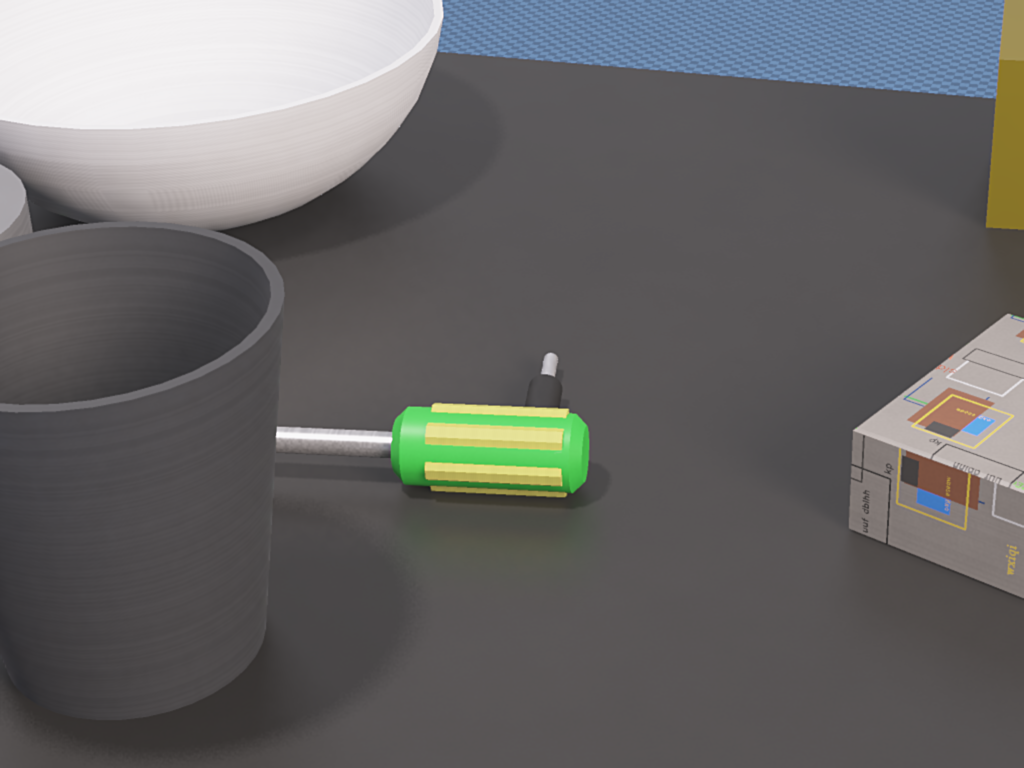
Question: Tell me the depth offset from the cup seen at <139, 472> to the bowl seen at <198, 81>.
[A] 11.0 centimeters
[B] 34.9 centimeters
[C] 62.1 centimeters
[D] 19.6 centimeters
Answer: [B] 34.9 centimeters

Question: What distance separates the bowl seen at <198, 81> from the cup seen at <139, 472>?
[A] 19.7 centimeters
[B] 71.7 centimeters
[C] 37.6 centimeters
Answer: [C] 37.6 centimeters

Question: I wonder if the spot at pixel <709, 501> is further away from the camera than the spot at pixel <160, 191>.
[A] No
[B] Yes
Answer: [A] No

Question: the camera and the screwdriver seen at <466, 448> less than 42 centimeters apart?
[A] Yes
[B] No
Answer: [B] No

